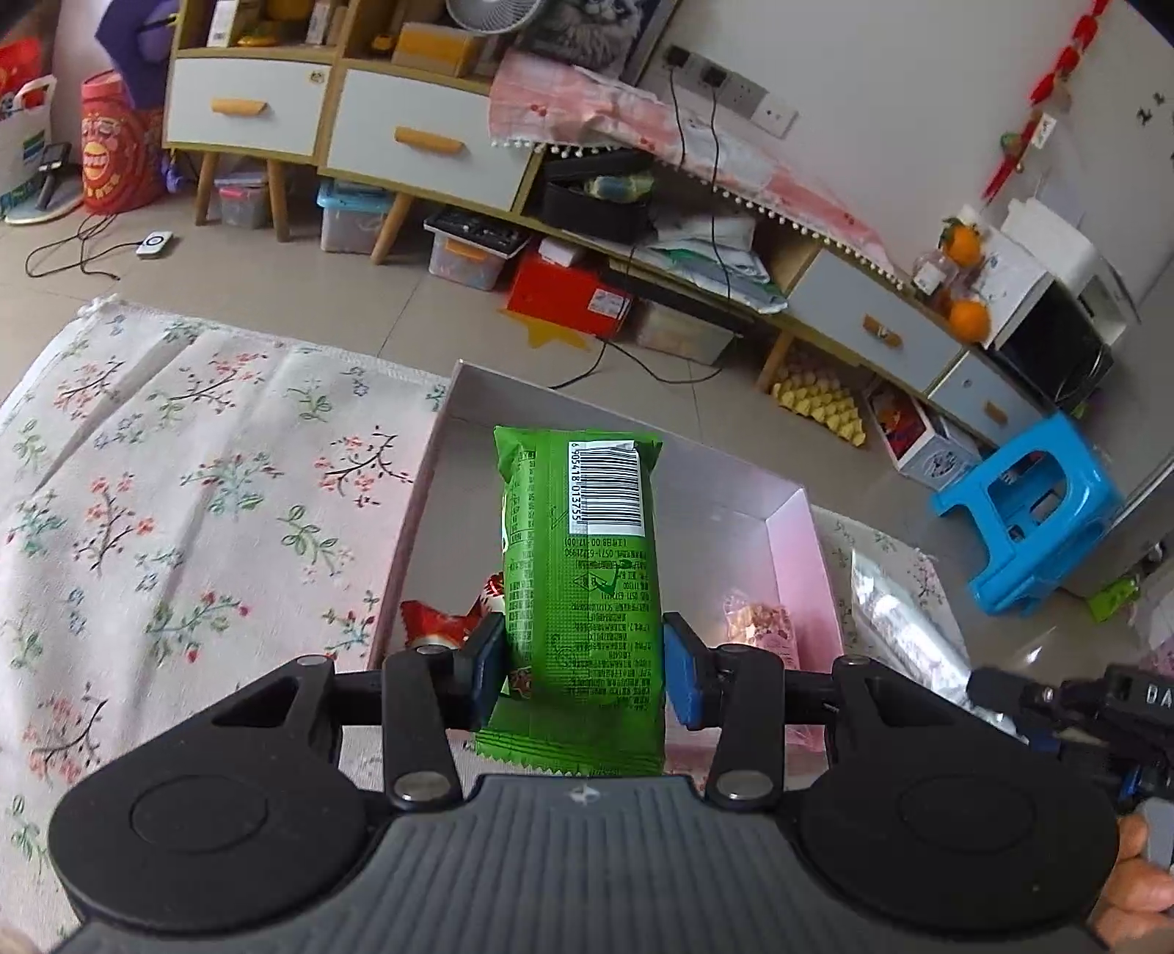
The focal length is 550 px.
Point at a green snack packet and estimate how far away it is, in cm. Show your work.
Location: (580, 588)
Opposite edges: (505, 599), (660, 605)
Size in pixels = √((660 − 505)² + (605 − 599)²) = 155 px
Real size ≈ 3.9 cm
Distance from the camera = focal length × real size / size in pixels = 550 × 3.9 / 155 = 13.8 cm
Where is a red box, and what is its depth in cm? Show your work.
Location: (569, 298)
Opposite edges: (513, 278), (626, 317)
Size in pixels = √((626 − 513)² + (317 − 278)²) = 120 px
Real size ≈ 22.0 cm
Distance from the camera = focal length × real size / size in pixels = 550 × 22.0 / 120 = 100.8 cm
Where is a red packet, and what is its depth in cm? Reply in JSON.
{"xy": [441, 621], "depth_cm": 19.9}
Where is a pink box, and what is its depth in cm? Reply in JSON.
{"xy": [797, 558], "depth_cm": 33.4}
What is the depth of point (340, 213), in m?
0.837
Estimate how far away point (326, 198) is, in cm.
80.4
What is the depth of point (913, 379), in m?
1.043
